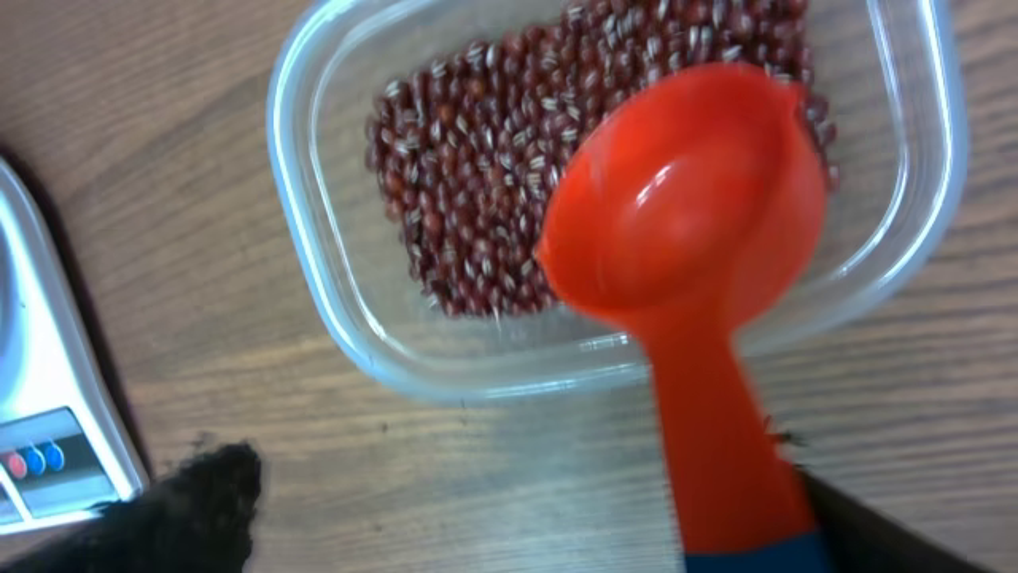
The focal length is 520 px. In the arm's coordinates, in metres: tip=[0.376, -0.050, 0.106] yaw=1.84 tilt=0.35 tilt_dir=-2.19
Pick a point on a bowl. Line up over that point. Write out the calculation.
Bowl: at (361, 40)
Spot straight below the gripper: (570, 328)
Error right in the picture ≈ -0.053 m
Error up in the picture ≈ 0.093 m
Picture right, in the arm's axes = (cos(yaw), sin(yaw)) = (cos(1.84), sin(1.84)) = (-0.266, 0.964)
Picture up, in the arm's axes = (-sin(yaw), cos(yaw)) = (-0.964, -0.266)
Move = error right · picture right + error up · picture up = -0.053 · (-0.266, 0.964) + 0.093 · (-0.964, -0.266) = (-0.076, -0.076) m
New position = tip + move = (0.376, -0.050) + (-0.076, -0.076) = (0.300, -0.126) m
Distance to move = √((-0.076)² + (-0.076)²) = 0.107 m
Lined up before moving (within 0.02 m)? 0.107 ≥ 0.02, so no
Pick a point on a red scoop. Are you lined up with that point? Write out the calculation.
Red scoop: at (684, 222)
Spot straight below the gripper: (570, 328)
Error right in the picture ≈ 0.034 m
Error up in the picture ≈ 0.045 m
Picture right, in the arm's axes = (cos(yaw), sin(yaw)) = (cos(1.84), sin(1.84)) = (-0.266, 0.964)
Picture up, in the arm's axes = (-sin(yaw), cos(yaw)) = (-0.964, -0.266)
Move = error right · picture right + error up · picture up = 0.034 · (-0.266, 0.964) + 0.045 · (-0.964, -0.266) = (-0.052, 0.021) m
New position = tip + move = (0.376, -0.050) + (-0.052, 0.021) = (0.324, -0.029) m
Distance to move = √((-0.052)² + 0.021²) = 0.056 m
Lined up (within 0.02 m)? 0.056 ≥ 0.02, so no
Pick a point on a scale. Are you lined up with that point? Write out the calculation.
Scale: at (72, 470)
Spot straight below the gripper: (570, 328)
Error right in the picture ≈ -0.248 m
Error up in the picture ≈ -0.087 m
Picture right, in the arm's axes = (cos(yaw), sin(yaw)) = (cos(1.84), sin(1.84)) = (-0.266, 0.964)
Picture up, in the arm's axes = (-sin(yaw), cos(yaw)) = (-0.964, -0.266)
Move = error right · picture right + error up · picture up = -0.248 · (-0.266, 0.964) + (-0.087) · (-0.964, -0.266) = (0.150, -0.216) m
New position = tip + move = (0.376, -0.050) + (0.150, -0.216) = (0.526, -0.266) m
Distance to move = √(0.150² + (-0.216)²) = 0.263 m
Lined up (within 0.02 m)? 0.263 ≥ 0.02, so no
